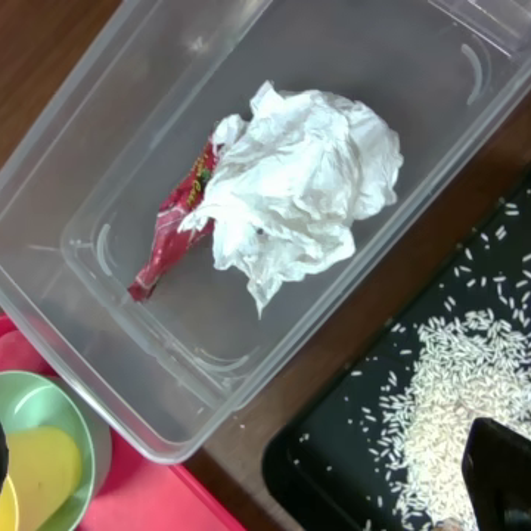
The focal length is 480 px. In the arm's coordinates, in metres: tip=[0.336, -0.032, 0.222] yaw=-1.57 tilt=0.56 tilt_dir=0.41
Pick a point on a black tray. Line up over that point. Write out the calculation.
Black tray: at (325, 481)
Spot straight below the gripper: (321, 344)
Gap right in the image ≈ 0.001 m
Gap up in the image ≈ -0.089 m
Image right, in the arm's axes = (cos(yaw), sin(yaw)) = (cos(-1.57), sin(-1.57)) = (0.001, -1.000)
Image up, in the arm's axes = (-sin(yaw), cos(yaw)) = (1.000, 0.001)
Move = gap right × image right + gap up × image up = 0.001 × (0.001, -1.000) + (-0.089) × (1.000, 0.001) = (-0.089, -0.001) m
New position = tip + move = (0.336, -0.032) + (-0.089, -0.001) = (0.247, -0.033) m
Length of the move = √((-0.089)² + (-0.001)²) = 0.089 m
Already lined up (within 0.02 m)? 0.089 ≥ 0.02, so no
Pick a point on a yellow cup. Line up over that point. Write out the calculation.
Yellow cup: at (43, 450)
Spot straight below the gripper: (321, 344)
Gap right in the image ≈ -0.176 m
Gap up in the image ≈ -0.069 m
Image right, in the arm's axes = (cos(yaw), sin(yaw)) = (cos(-1.57), sin(-1.57)) = (0.001, -1.000)
Image up, in the arm's axes = (-sin(yaw), cos(yaw)) = (1.000, 0.001)
Move = gap right × image right + gap up × image up = -0.176 × (0.001, -1.000) + (-0.069) × (1.000, 0.001) = (-0.069, 0.176) m
New position = tip + move = (0.336, -0.032) + (-0.069, 0.176) = (0.267, 0.144) m
Length of the move = √((-0.069)² + 0.176²) = 0.189 m
Already lined up (within 0.02 m)? 0.189 ≥ 0.02, so no
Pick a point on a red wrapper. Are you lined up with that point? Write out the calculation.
Red wrapper: at (174, 242)
Spot straight below the gripper: (321, 344)
Gap right in the image ≈ -0.097 m
Gap up in the image ≈ 0.069 m
Image right, in the arm's axes = (cos(yaw), sin(yaw)) = (cos(-1.57), sin(-1.57)) = (0.001, -1.000)
Image up, in the arm's axes = (-sin(yaw), cos(yaw)) = (1.000, 0.001)
Move = gap right × image right + gap up × image up = -0.097 × (0.001, -1.000) + 0.069 × (1.000, 0.001) = (0.069, 0.097) m
New position = tip + move = (0.336, -0.032) + (0.069, 0.097) = (0.405, 0.065) m
Length of the move = √(0.069² + 0.097²) = 0.119 m
Lined up (within 0.02 m)? 0.119 ≥ 0.02, so no
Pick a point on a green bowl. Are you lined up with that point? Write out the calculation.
Green bowl: at (18, 396)
Spot straight below the gripper: (321, 344)
Gap right in the image ≈ -0.213 m
Gap up in the image ≈ -0.040 m
Image right, in the arm's axes = (cos(yaw), sin(yaw)) = (cos(-1.57), sin(-1.57)) = (0.001, -1.000)
Image up, in the arm's axes = (-sin(yaw), cos(yaw)) = (1.000, 0.001)
Move = gap right × image right + gap up × image up = -0.213 × (0.001, -1.000) + (-0.040) × (1.000, 0.001) = (-0.040, 0.213) m
New position = tip + move = (0.336, -0.032) + (-0.040, 0.213) = (0.296, 0.181) m
Length of the move = √((-0.040)² + 0.213²) = 0.217 m
Lined up (within 0.02 m)? 0.217 ≥ 0.02, so no
